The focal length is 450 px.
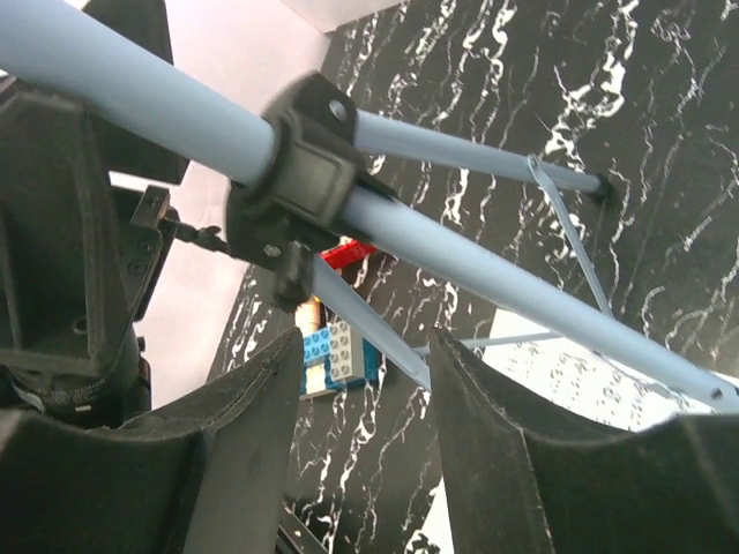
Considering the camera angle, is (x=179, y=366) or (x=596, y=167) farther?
(x=179, y=366)

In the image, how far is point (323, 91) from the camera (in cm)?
14.3

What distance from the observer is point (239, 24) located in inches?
29.33

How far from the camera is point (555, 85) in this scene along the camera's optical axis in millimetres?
437

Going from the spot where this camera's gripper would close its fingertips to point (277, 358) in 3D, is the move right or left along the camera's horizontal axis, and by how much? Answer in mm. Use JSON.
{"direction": "left", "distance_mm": 22}

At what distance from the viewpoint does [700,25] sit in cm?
35.7

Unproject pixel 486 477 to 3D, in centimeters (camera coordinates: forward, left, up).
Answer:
(8.1, -2.1, -3.5)

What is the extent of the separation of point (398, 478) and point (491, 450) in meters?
0.40

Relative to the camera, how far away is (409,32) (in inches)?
25.04

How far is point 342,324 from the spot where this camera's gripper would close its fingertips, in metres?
0.35

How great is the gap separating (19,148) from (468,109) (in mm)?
485

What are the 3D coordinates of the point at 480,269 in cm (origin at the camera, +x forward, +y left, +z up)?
(14.4, -3.5, 0.4)

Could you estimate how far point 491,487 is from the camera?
77 millimetres

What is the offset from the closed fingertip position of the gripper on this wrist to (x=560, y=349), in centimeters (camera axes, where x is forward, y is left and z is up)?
(21.2, -15.4, -3.4)

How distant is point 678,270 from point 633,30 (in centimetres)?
22.8

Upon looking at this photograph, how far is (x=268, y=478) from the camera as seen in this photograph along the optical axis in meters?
0.10

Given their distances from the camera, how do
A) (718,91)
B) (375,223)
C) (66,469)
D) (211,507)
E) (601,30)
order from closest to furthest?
(66,469) < (211,507) < (375,223) < (718,91) < (601,30)

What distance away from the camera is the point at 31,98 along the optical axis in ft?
0.30

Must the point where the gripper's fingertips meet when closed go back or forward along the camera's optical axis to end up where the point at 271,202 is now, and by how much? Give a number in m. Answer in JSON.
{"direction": "back", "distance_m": 0.021}

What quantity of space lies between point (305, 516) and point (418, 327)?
0.26 metres

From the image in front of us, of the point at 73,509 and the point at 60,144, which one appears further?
the point at 60,144

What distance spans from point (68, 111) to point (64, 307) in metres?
0.07

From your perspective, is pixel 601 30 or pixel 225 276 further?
pixel 225 276

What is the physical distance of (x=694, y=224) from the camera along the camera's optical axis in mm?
321

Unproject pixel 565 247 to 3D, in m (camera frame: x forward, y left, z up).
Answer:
(0.385, -0.167, 0.029)

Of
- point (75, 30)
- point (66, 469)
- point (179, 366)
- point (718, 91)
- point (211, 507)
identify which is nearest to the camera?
point (66, 469)

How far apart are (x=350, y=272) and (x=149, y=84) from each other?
0.47 meters
